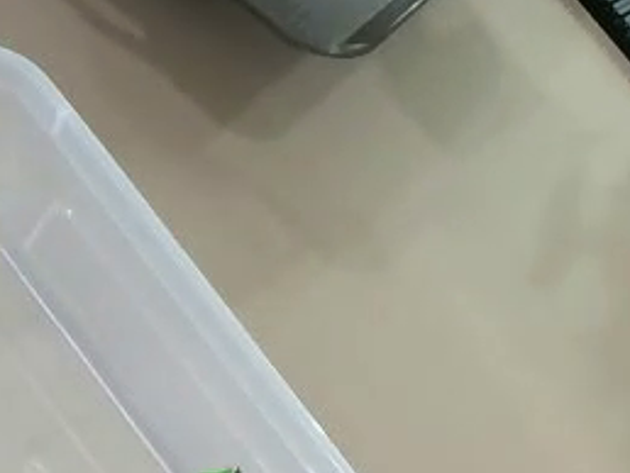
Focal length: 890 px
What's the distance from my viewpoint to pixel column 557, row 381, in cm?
Roughly 53.7 cm.
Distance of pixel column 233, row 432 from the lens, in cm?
36.4 cm or so.
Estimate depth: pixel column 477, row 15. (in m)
I'd estimate 0.681 m.
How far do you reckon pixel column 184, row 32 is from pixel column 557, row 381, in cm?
32.1 cm or so.
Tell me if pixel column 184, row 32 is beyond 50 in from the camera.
nope
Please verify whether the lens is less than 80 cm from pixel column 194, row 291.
yep
